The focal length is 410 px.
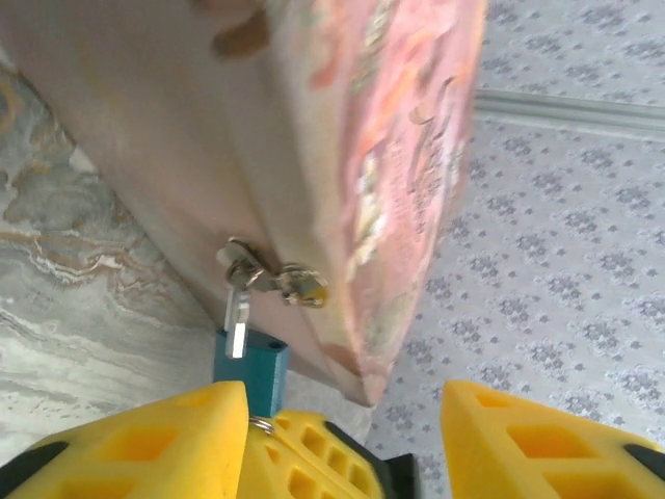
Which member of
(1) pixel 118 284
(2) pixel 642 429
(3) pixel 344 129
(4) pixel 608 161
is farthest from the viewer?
(4) pixel 608 161

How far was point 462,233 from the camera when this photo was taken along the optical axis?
0.74 meters

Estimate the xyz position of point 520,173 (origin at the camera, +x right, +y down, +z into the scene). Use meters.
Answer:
(0.329, -0.139, 0.732)

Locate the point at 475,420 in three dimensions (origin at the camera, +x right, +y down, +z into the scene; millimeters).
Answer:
(24, 30, 71)

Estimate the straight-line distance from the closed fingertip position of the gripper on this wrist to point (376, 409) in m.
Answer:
0.67

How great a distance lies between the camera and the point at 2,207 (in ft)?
0.36

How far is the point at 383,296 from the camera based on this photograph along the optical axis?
0.532 ft

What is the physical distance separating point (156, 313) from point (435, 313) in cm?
60.9

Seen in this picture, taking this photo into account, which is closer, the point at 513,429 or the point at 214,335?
the point at 513,429

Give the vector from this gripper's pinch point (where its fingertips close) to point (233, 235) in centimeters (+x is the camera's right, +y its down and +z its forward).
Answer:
(-3.2, -3.9, 2.6)

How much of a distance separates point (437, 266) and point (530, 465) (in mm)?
698

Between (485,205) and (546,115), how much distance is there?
192 mm

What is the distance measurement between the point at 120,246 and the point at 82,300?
2.2cm

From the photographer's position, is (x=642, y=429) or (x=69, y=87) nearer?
(x=69, y=87)

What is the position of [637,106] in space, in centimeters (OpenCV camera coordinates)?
(49.2, -23.5, 66.1)

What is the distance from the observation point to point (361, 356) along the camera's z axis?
15.5 centimetres

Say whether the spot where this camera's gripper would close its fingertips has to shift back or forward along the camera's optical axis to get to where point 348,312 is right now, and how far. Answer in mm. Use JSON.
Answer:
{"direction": "forward", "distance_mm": 37}

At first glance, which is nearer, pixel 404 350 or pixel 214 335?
pixel 214 335

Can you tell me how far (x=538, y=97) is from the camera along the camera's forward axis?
28.22 inches

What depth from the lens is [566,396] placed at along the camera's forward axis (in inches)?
24.69

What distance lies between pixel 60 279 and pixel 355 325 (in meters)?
0.10

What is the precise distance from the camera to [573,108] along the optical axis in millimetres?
703

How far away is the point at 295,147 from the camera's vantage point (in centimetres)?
8.2

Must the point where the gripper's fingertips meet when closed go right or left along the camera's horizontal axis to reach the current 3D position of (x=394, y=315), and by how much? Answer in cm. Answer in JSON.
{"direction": "right", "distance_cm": 2.5}

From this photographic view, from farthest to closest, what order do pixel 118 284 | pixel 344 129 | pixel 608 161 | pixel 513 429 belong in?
pixel 608 161, pixel 118 284, pixel 344 129, pixel 513 429

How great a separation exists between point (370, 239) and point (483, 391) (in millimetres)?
60

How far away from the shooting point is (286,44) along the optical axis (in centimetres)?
6.7
